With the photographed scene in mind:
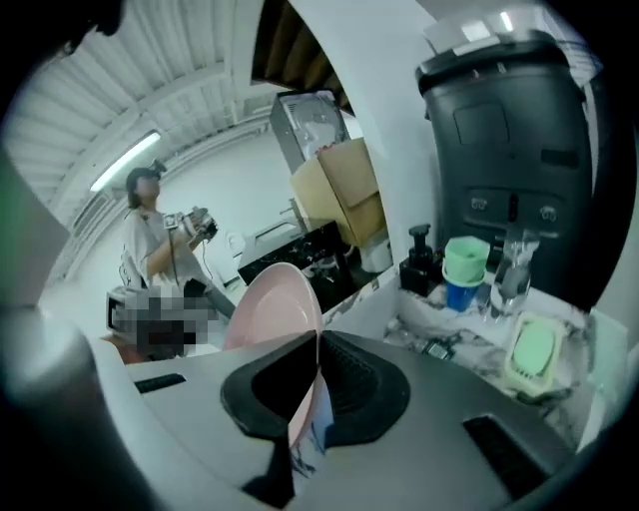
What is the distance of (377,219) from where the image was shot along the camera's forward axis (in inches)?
28.79

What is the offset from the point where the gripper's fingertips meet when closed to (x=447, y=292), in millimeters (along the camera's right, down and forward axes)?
(234, 13, 110)

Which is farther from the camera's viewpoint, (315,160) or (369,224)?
(369,224)

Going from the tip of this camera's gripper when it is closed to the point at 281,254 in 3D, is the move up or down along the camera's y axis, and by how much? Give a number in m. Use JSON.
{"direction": "up", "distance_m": 0.061}

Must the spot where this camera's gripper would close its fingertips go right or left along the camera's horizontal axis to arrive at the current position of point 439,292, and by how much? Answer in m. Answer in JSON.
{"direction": "right", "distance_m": 0.251}

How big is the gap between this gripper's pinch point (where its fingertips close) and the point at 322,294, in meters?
0.994

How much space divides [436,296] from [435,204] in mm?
712

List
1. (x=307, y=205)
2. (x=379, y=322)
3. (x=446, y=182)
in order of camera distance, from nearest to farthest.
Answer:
(x=379, y=322) < (x=446, y=182) < (x=307, y=205)

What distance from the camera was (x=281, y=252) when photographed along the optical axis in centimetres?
64.7

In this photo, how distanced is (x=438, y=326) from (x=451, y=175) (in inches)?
20.37

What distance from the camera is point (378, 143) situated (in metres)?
0.491

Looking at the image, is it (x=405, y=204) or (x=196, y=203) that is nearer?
(x=405, y=204)

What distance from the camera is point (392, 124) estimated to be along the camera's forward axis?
0.472 metres

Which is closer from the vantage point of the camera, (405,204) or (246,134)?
(405,204)

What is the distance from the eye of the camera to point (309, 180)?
71.7 cm

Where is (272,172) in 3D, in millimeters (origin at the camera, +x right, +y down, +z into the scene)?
(-917, -1599, 2576)

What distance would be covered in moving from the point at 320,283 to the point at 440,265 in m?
0.994

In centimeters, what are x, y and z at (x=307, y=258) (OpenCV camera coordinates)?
(-6.2, 1.5, 70.8)

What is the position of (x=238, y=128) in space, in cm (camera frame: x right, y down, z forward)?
(-138.9, -216.6, 189.8)

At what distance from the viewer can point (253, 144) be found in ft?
7.580

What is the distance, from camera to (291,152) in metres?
1.330

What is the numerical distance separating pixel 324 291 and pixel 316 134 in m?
1.375

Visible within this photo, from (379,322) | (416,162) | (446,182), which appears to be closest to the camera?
(379,322)

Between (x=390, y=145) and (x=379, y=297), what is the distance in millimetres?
596

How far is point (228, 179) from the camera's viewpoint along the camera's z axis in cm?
231.2

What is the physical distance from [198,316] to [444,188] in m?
0.843

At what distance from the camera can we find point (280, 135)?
1312mm
